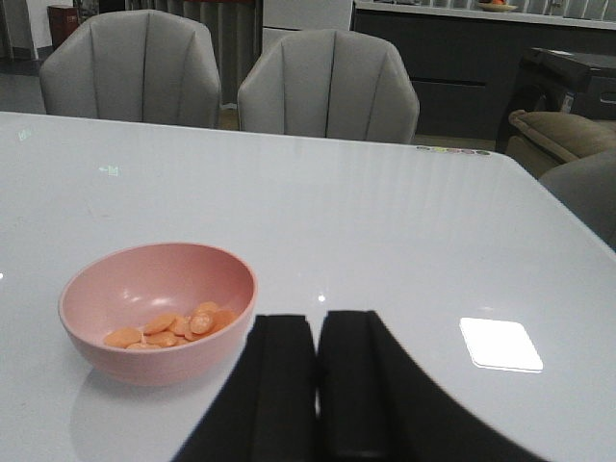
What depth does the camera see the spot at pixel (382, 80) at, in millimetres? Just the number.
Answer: 1207
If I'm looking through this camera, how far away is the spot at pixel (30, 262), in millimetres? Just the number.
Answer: 463
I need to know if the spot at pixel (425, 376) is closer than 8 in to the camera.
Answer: Yes.
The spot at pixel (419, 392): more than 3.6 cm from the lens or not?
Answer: Yes.
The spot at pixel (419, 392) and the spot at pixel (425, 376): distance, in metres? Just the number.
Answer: 0.007
